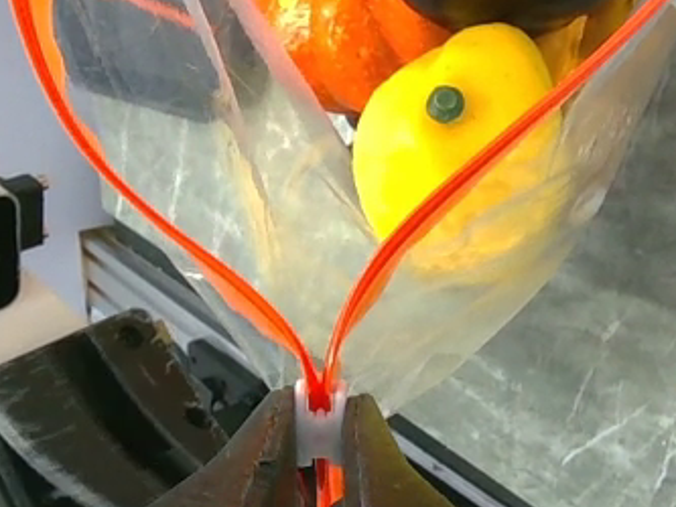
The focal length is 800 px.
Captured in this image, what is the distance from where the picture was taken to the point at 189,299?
57.4cm

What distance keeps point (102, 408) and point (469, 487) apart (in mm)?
218

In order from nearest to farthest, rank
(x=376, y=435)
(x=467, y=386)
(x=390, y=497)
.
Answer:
1. (x=390, y=497)
2. (x=376, y=435)
3. (x=467, y=386)

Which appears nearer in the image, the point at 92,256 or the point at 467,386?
the point at 467,386

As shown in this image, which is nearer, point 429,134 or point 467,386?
point 429,134

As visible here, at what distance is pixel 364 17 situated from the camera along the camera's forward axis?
22.1 cm

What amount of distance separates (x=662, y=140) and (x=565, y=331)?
0.09 meters

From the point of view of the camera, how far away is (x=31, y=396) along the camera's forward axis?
212 millimetres

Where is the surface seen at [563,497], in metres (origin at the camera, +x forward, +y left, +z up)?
(0.333, -0.096, -0.105)

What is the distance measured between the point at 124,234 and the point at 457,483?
0.38 metres

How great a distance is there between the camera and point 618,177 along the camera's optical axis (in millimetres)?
283

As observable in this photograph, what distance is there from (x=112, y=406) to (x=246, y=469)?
0.13 metres

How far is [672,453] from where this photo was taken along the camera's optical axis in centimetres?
28.6

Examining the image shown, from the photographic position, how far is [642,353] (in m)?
0.29

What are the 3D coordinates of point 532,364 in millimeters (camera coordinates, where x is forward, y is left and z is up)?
(331, -82, -47)

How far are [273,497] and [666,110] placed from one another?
21.4 cm

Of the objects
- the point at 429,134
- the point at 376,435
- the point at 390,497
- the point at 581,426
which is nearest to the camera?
the point at 390,497

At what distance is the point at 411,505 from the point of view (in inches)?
3.54

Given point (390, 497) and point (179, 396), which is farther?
point (179, 396)

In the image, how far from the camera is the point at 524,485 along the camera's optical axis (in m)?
0.35

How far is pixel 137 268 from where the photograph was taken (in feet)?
2.08

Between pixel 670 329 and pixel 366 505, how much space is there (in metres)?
0.22

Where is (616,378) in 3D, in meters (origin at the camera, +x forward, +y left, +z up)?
(0.300, -0.106, -0.048)
